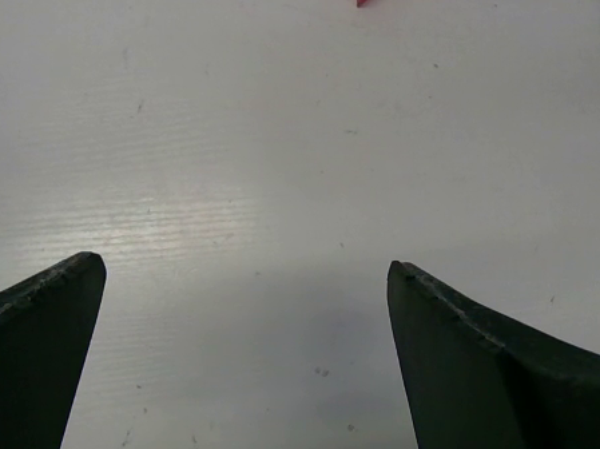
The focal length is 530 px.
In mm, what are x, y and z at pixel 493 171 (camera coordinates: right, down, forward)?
(133, -36, 369)

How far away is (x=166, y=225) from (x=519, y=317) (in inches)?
9.60

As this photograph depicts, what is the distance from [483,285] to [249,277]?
6.19 inches

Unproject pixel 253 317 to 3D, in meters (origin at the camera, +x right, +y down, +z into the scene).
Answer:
(-0.031, 0.060, 0.342)

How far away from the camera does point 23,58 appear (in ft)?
1.096

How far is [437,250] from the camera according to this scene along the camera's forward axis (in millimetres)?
360

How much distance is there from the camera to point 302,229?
0.350m

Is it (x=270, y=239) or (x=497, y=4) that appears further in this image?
(x=497, y=4)

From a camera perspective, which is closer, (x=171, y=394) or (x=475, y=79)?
(x=171, y=394)

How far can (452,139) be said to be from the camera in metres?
0.367

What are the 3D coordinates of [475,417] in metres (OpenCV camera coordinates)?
(0.029, 0.032, 0.091)

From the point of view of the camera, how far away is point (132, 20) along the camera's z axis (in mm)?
345

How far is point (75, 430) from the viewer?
1.059 feet

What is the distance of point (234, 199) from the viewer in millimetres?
345

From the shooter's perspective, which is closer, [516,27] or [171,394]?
[171,394]

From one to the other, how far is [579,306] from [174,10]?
1.122 ft

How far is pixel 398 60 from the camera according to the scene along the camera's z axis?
1.202 ft

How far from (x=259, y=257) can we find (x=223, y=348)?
0.206ft

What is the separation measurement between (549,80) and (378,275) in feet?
0.610

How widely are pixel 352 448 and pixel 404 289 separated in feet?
0.807

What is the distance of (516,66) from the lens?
377 mm
